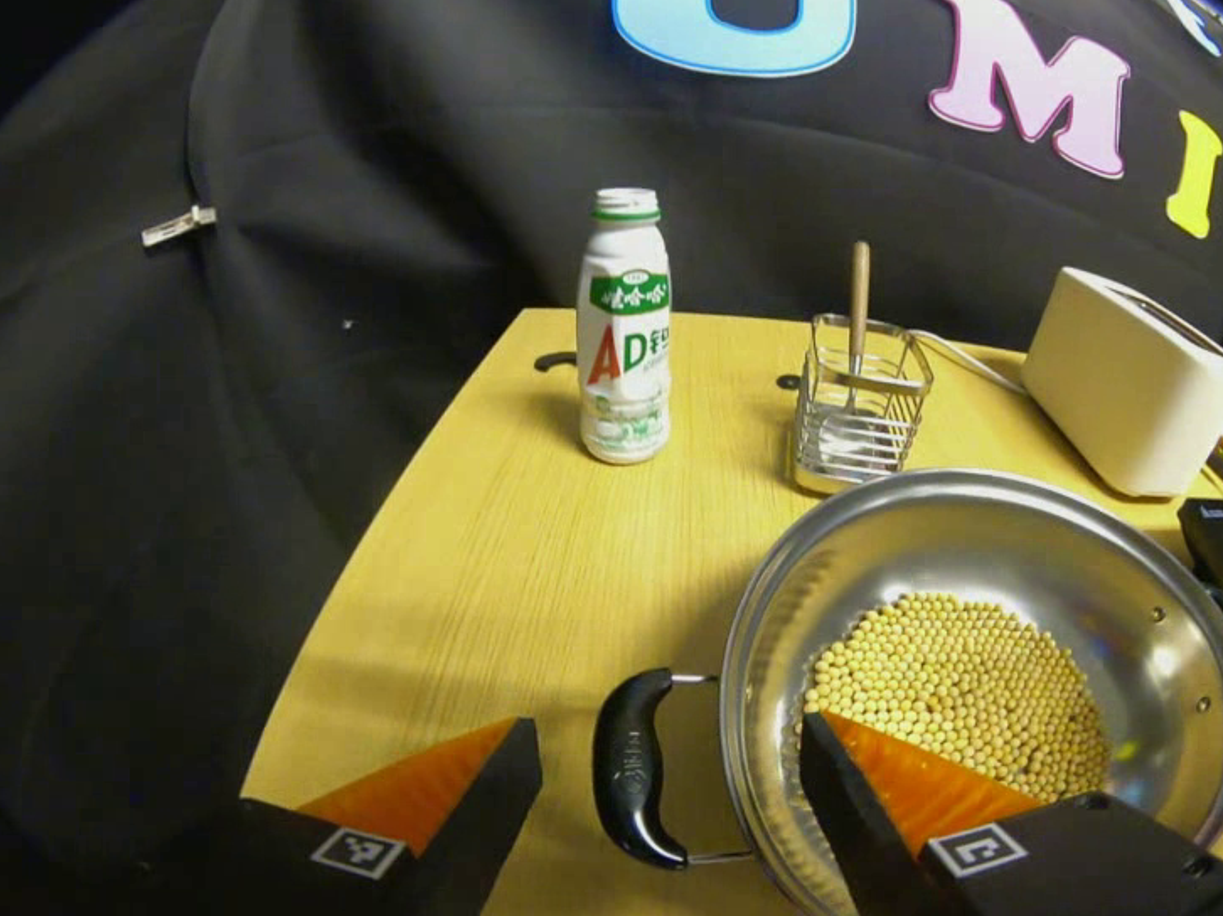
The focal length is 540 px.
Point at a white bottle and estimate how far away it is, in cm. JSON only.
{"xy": [627, 255], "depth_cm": 28.7}
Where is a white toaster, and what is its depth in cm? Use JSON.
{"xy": [1099, 334], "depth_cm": 37.1}
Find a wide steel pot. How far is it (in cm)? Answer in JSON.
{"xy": [986, 536], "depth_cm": 25.8}
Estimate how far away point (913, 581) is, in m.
0.27
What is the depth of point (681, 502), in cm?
35.4
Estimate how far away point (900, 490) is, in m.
0.24
